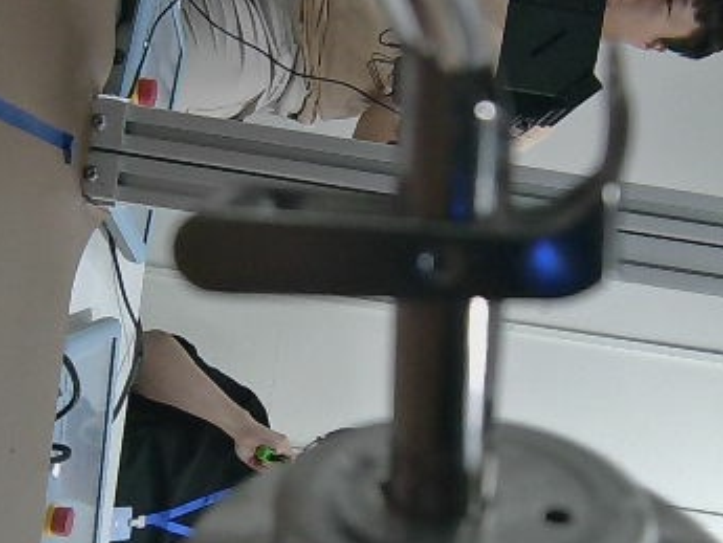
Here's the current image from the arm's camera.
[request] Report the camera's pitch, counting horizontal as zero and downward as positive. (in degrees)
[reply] 0°.
